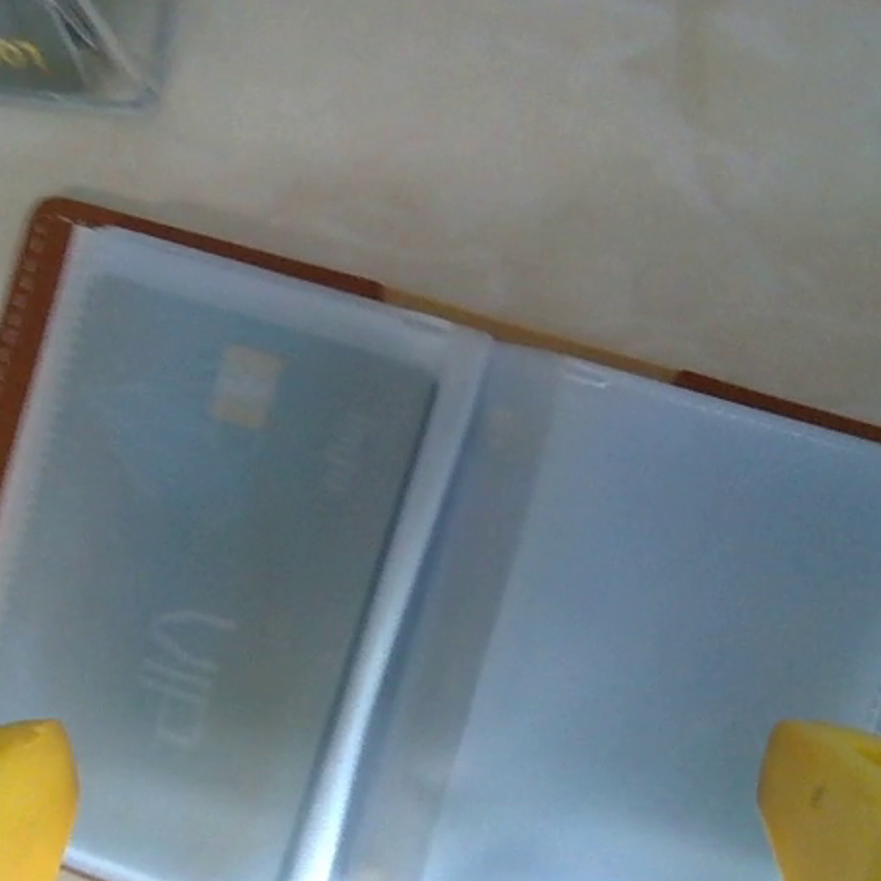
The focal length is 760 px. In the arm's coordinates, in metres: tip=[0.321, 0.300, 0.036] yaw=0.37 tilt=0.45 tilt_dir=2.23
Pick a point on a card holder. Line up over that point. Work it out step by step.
Card holder: at (473, 620)
Going straight down, the gripper lands at: (433, 719)
Gap right in the image ≈ 0.005 m
Gap up in the image ≈ 0.014 m
Image right, in the arm's axes = (cos(yaw), sin(yaw)) = (cos(0.37), sin(0.37)) = (0.932, 0.362)
Image up, in the arm's axes = (-sin(yaw), cos(yaw)) = (-0.362, 0.932)
Move = gap right × image right + gap up × image up = 0.005 × (0.932, 0.362) + 0.014 × (-0.362, 0.932) = (0.000, 0.015) m
Target = tip + move = (0.321, 0.300) + (0.000, 0.015) = (0.321, 0.315) m
Length of the move = √(0.000² + 0.015²) = 0.015 m
Lined up before the move (within 0.02 m)? 0.015 < 0.02, so yes
